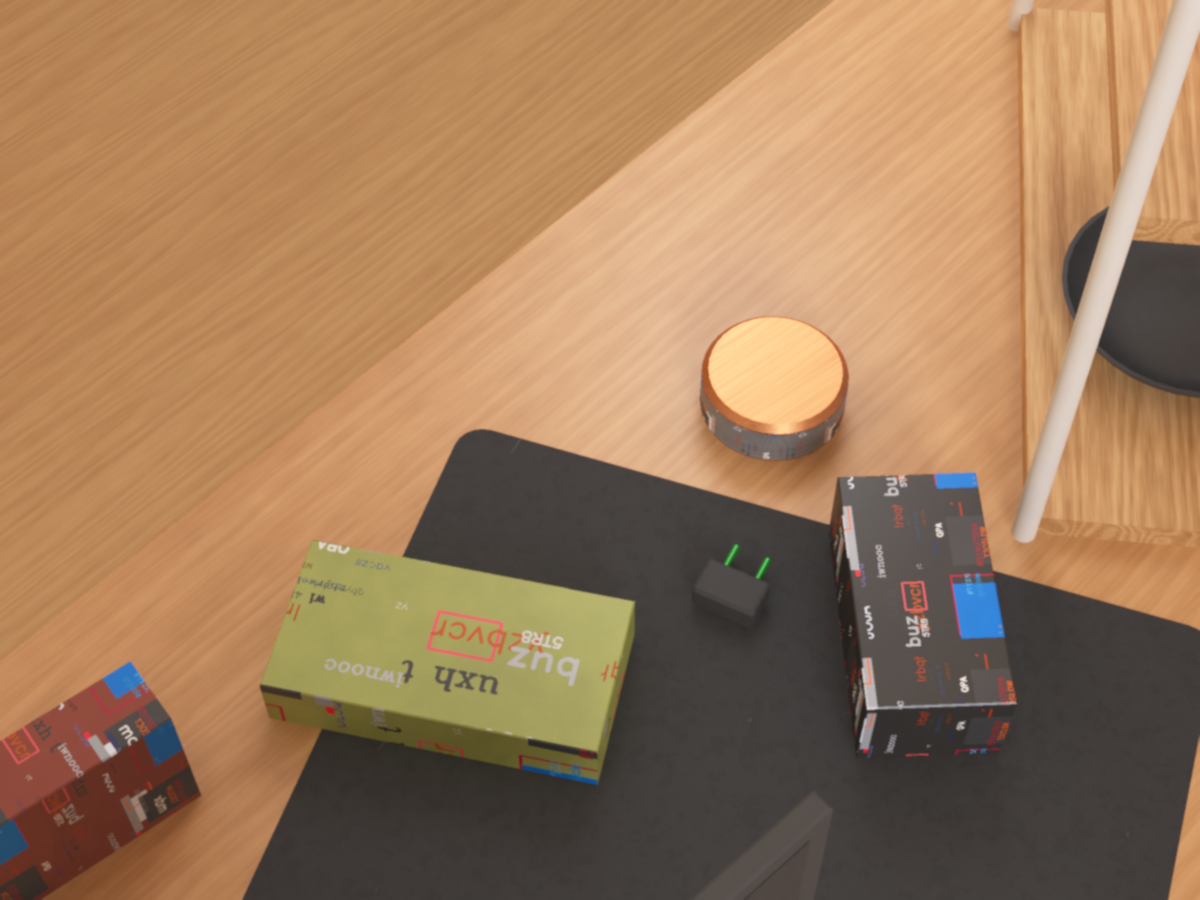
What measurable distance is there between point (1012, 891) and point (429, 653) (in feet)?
1.051

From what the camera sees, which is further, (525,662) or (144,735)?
(525,662)

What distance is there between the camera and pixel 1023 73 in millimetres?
1316

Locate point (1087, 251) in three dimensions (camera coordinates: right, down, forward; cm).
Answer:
(29.1, -11.9, 119.9)

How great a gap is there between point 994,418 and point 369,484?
367 mm

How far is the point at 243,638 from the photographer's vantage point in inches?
43.11

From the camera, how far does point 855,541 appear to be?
1062 millimetres

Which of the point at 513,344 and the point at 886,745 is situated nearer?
the point at 886,745

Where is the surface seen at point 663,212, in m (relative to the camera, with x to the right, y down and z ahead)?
(0.040, -0.150, 1.270)

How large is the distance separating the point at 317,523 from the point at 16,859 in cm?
26.0

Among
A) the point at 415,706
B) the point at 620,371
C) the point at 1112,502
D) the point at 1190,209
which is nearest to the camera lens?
the point at 1190,209

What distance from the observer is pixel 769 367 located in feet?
3.790

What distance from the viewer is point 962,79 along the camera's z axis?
1335mm

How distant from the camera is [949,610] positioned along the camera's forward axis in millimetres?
1038

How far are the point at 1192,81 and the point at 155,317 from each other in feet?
5.514

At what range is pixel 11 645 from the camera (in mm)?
2169

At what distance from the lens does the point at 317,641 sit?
1050 millimetres
